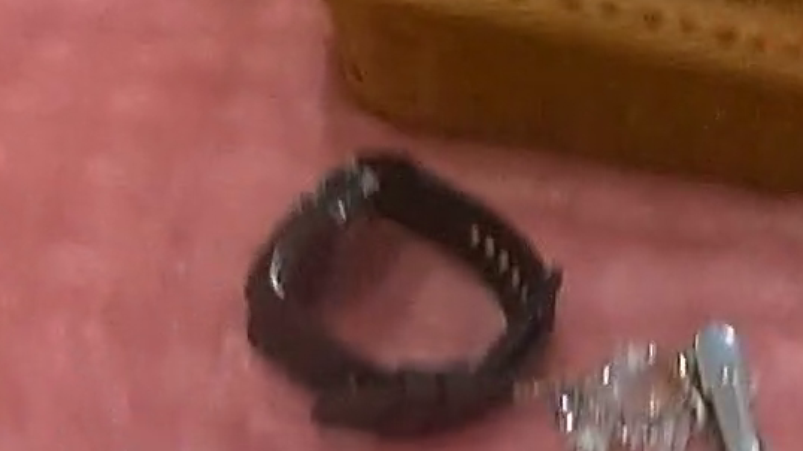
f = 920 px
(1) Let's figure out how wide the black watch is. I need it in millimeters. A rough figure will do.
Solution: Around 62 mm.
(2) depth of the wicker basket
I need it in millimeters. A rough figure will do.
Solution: Around 233 mm.
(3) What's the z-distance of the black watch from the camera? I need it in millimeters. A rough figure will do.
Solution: Around 186 mm.
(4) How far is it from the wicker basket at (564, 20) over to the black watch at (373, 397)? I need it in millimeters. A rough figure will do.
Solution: Around 108 mm.
